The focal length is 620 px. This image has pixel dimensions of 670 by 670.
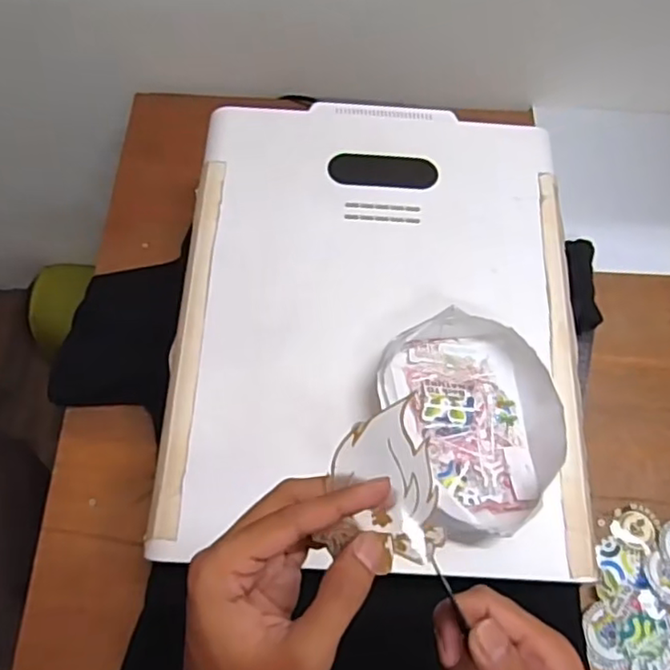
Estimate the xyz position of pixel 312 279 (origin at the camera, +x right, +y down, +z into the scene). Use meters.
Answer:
(-0.024, -0.058, 0.644)

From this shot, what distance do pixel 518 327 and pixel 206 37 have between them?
0.993 meters

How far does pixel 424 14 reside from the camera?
1100mm

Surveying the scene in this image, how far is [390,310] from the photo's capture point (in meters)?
0.630

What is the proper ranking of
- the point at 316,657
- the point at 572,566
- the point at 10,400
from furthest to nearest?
the point at 10,400
the point at 572,566
the point at 316,657

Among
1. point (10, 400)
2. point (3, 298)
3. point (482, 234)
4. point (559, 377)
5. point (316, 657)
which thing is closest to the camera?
point (316, 657)

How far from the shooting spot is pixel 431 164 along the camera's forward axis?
0.705 metres

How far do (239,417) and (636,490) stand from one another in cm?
48.8

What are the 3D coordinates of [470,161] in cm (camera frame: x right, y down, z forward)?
(15.3, -19.7, 70.8)

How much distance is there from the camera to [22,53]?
5.178ft

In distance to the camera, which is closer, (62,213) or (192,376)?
(192,376)

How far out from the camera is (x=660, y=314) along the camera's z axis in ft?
2.816

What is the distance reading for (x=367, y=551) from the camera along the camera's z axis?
0.975 feet

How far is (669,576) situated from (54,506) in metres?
0.700

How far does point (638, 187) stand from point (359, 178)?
566mm

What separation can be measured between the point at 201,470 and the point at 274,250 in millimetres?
238

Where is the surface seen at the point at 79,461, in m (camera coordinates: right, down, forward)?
(-0.295, 0.146, 0.720)

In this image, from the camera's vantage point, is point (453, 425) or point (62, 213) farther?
point (62, 213)

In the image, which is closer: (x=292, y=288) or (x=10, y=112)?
(x=292, y=288)

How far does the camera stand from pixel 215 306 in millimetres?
632

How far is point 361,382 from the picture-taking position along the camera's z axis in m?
0.589

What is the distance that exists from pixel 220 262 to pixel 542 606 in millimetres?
479

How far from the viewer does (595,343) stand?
817 mm
